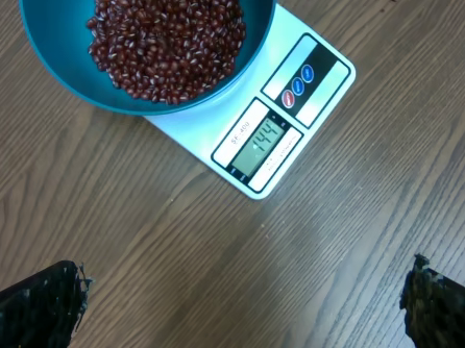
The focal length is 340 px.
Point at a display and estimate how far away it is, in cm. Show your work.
Location: (253, 153)
Edge pixels: (240, 171), (276, 124)
Size in the image = sqrt((276 - 240)^2 + (171 - 124)^2) = 59 px
Physical size: about 5.3 cm
Depth = focal length * physical size / size in the image = 340 * 5.3 / 59 = 30.5 cm
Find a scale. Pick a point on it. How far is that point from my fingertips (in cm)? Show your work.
Where the fingertips would meet: at (244, 281), depth: about 9.5 cm
Scale: at (247, 132), depth: about 29.9 cm
Forward = object depth - fingertip depth = 29.9 - 9.5 = 20.4 cm
Right of the fingertips: about 0.1 cm
Down from the fingertips: about -5.9 cm
Total distance = sqrt(forward^2 + right^2 + down^2) = sqrt(20.4^2 + 0.1^2 + (-5.9)^2) = 21.2 cm
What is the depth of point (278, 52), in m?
0.299
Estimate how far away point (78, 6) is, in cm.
26.5
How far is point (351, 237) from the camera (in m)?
0.316
